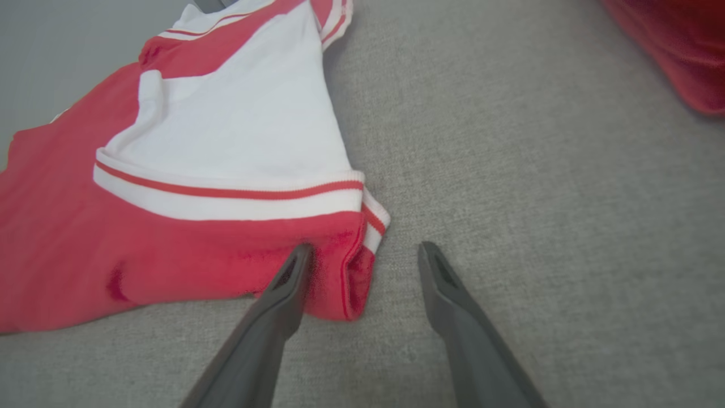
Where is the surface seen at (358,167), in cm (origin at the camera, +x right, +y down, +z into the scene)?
(-0.1, -1.5, 11.8)

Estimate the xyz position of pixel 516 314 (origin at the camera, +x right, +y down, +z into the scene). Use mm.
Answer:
(45, 33, 80)

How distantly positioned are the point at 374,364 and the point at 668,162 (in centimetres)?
11.1

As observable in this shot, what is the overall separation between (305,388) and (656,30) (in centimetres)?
17.9

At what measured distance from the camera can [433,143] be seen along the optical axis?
0.111 m

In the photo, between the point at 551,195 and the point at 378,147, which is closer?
the point at 551,195

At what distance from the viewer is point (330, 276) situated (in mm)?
95

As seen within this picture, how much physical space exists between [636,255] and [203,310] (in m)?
0.149

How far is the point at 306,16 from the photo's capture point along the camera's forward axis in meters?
0.133

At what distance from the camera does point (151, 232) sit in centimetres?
12.1

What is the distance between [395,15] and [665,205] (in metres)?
0.148

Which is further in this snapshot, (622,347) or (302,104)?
(302,104)

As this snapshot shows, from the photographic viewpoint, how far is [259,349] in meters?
0.065

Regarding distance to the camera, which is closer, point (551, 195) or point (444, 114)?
point (551, 195)

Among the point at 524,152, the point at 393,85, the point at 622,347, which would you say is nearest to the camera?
the point at 622,347

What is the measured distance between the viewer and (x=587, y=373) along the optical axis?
0.232 ft

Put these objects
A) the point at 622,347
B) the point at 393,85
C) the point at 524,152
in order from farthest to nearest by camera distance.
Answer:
the point at 393,85 → the point at 524,152 → the point at 622,347

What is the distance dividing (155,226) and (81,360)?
7.3 centimetres

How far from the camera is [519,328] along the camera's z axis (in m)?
0.079

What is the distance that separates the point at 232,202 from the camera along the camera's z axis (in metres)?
0.108

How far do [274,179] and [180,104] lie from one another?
0.082m

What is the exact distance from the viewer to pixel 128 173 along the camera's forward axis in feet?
0.415

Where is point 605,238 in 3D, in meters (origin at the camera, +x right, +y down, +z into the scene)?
(0.072, 0.010, 0.080)
